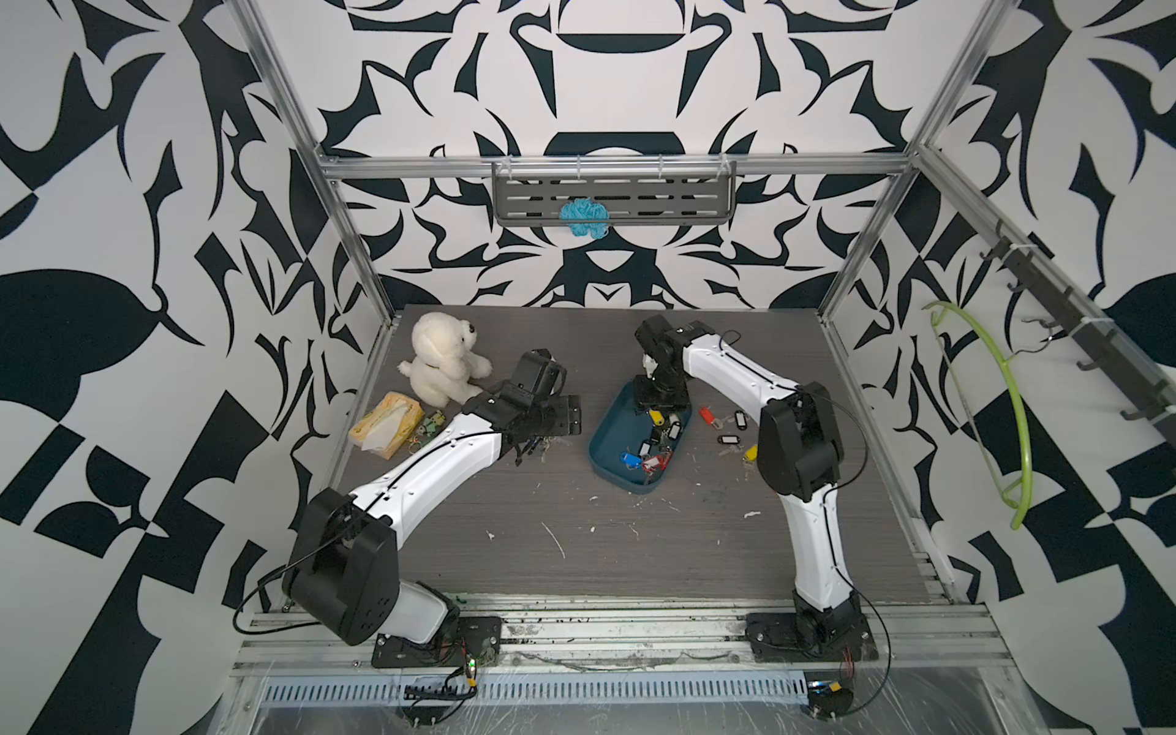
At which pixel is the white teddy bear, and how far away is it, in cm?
(443, 367), 92.3 cm
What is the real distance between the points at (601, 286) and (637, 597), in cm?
72.8
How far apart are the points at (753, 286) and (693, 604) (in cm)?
77.9
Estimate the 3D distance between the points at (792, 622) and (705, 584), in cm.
14.4
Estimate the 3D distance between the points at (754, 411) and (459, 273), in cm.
82.6
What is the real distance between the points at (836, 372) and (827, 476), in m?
0.622
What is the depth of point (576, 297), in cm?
123.4
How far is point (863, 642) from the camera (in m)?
0.748
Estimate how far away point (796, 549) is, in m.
0.649
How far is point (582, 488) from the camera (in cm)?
92.3
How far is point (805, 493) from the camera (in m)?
0.589
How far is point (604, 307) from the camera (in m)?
1.235
